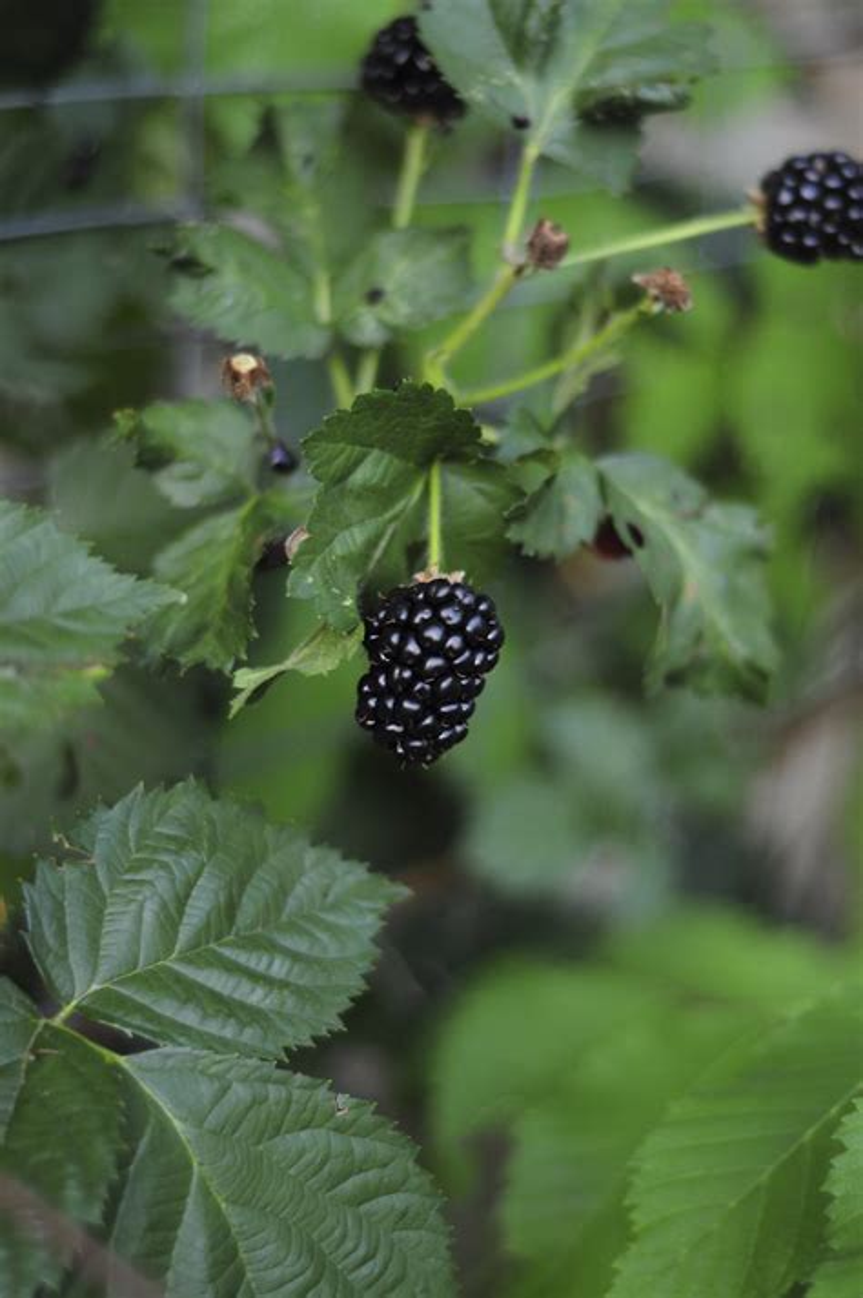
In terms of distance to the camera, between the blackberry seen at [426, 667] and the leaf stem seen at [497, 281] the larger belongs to the leaf stem.
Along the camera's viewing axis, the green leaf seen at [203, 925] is 30 centimeters out.
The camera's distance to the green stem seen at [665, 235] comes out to 33 centimeters.
